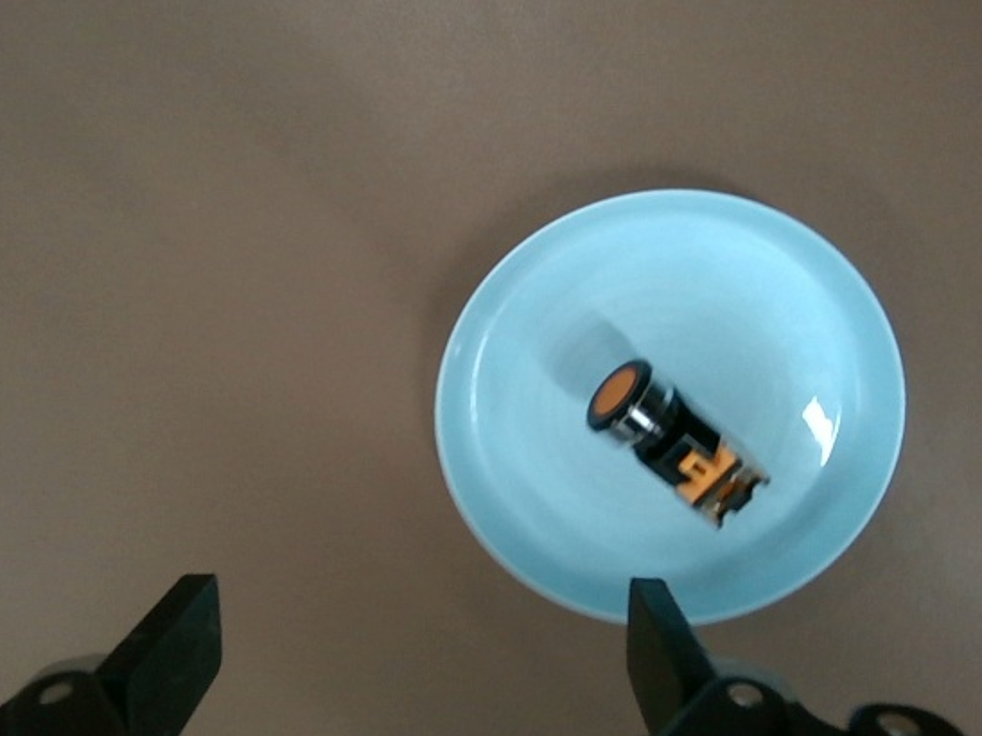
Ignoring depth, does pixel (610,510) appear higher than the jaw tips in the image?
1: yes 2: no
1
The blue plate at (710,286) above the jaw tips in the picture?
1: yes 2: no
1
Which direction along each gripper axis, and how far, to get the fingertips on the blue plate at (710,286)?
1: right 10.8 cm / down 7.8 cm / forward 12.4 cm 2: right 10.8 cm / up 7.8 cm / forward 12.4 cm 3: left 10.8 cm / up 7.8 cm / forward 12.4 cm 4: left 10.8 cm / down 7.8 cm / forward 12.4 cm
2
